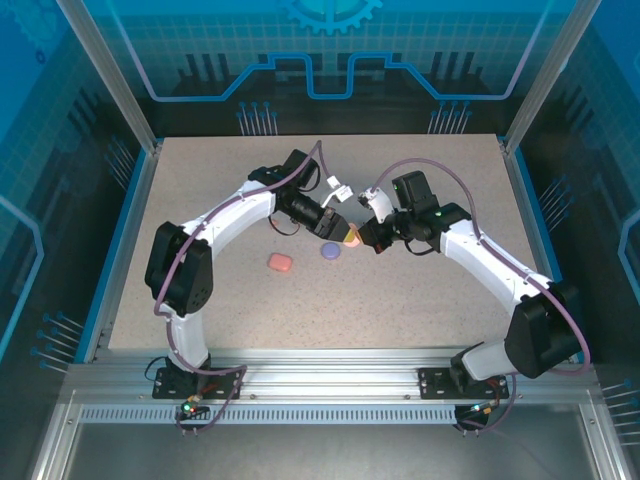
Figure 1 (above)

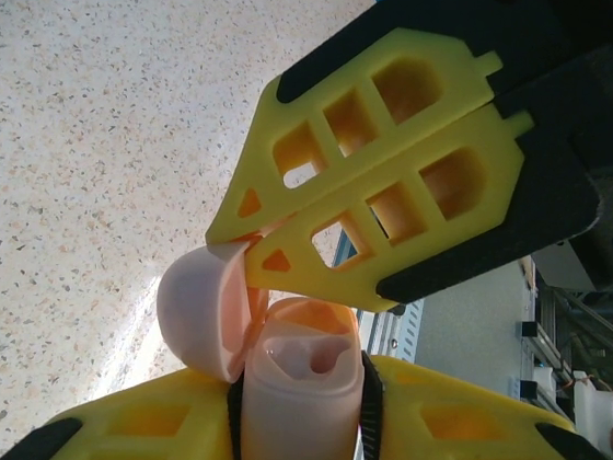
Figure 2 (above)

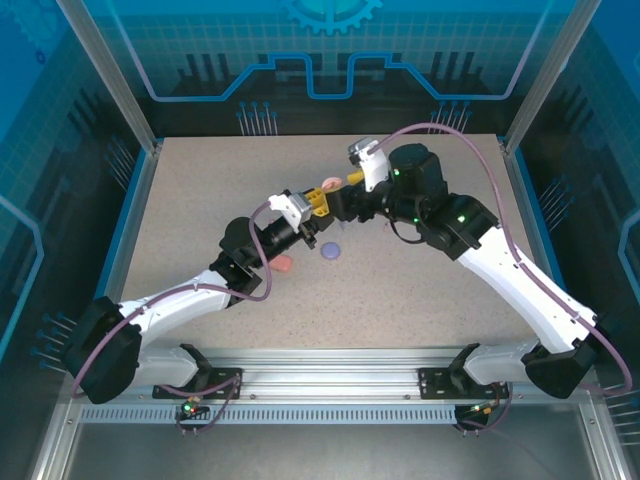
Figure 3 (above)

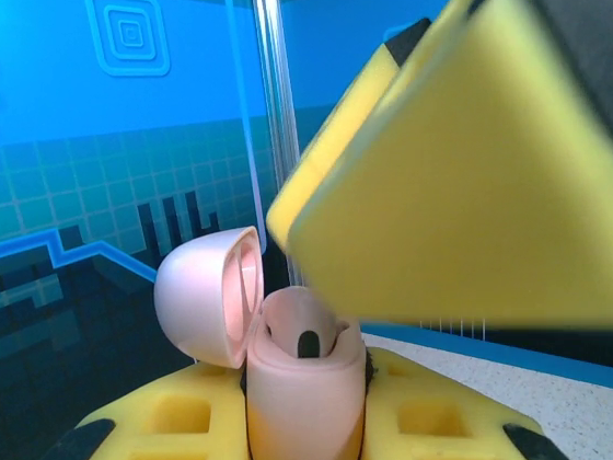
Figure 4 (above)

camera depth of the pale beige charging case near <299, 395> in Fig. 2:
0.07 metres
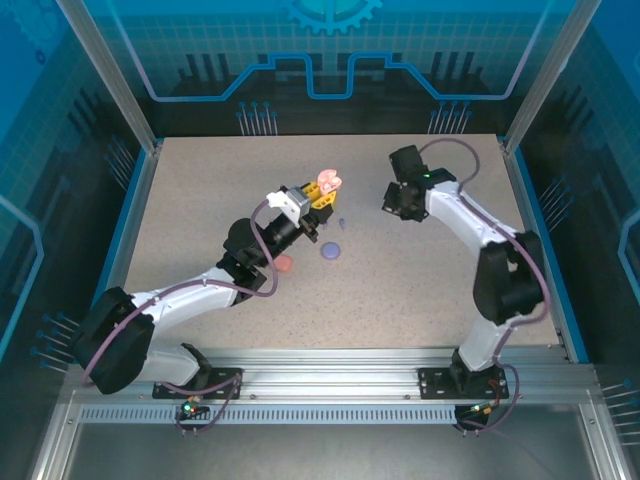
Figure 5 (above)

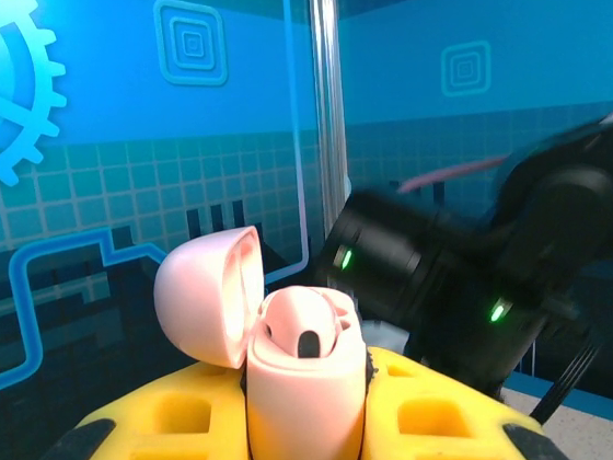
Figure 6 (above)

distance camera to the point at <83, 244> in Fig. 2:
0.23 metres
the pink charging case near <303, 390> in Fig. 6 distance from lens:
0.07 metres
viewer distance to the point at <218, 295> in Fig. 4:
0.07 metres
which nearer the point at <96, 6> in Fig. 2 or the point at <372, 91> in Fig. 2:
the point at <372, 91> in Fig. 2
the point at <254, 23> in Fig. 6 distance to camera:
0.69 metres
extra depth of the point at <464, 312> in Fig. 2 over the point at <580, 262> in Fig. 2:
0.51 metres
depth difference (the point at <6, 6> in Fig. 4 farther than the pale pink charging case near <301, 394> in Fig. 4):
0.40 metres
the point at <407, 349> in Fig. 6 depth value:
0.26 metres
